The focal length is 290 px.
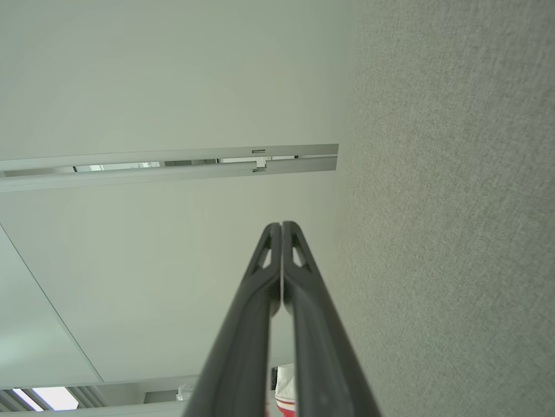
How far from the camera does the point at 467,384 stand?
18.4cm

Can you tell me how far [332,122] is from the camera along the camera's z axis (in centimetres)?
72.6

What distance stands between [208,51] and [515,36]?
0.610 meters

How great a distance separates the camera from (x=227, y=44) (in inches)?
24.21

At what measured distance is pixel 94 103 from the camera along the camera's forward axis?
66.1 cm

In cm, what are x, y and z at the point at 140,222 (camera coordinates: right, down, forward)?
(-40.6, 4.1, 83.5)

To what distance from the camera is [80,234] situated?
0.842m

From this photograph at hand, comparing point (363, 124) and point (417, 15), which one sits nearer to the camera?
point (417, 15)

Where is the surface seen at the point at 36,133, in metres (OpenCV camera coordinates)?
(-0.605, -0.188, 0.685)

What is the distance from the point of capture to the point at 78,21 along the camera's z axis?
0.573 m

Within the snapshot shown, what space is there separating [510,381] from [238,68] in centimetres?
67.6

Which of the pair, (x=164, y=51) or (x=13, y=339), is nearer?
(x=164, y=51)

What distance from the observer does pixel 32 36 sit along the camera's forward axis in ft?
1.902

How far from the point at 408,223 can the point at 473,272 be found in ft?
0.233

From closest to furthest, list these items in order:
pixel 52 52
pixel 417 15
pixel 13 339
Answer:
pixel 417 15
pixel 52 52
pixel 13 339

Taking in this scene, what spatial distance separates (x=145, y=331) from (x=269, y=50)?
3.513 ft

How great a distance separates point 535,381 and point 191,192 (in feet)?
2.519

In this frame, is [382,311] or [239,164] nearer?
[382,311]

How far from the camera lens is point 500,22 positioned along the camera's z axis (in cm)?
14.5

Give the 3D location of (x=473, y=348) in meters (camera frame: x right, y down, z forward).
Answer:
(0.122, 0.087, 0.176)

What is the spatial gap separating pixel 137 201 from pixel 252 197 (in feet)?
1.072

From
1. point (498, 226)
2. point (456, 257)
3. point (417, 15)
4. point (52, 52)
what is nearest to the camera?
point (498, 226)

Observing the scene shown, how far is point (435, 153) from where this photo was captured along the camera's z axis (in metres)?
0.202
